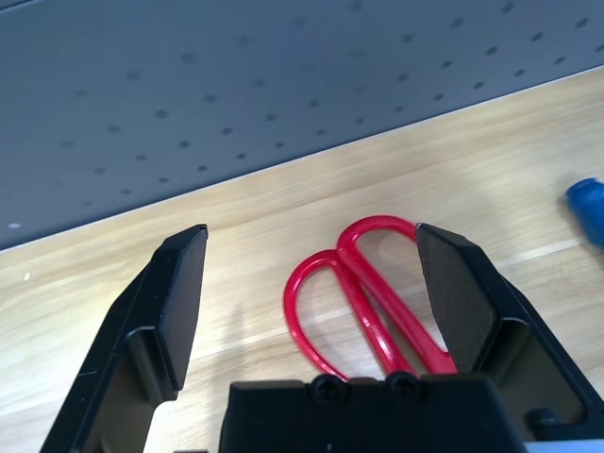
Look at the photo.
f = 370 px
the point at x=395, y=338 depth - 18 centimeters
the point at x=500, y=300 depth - 8 centimeters
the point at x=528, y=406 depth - 8 centimeters
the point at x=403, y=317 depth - 17 centimeters
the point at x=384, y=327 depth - 18 centimeters
